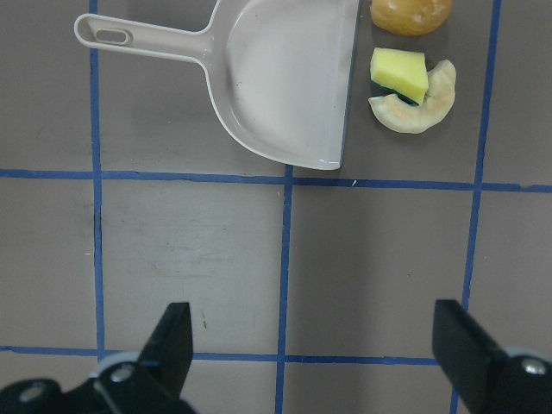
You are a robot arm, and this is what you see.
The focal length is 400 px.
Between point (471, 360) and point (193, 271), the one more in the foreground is point (471, 360).
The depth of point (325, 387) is 0.538 metres.
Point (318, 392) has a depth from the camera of 0.539 metres.
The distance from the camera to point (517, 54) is 0.487 metres.
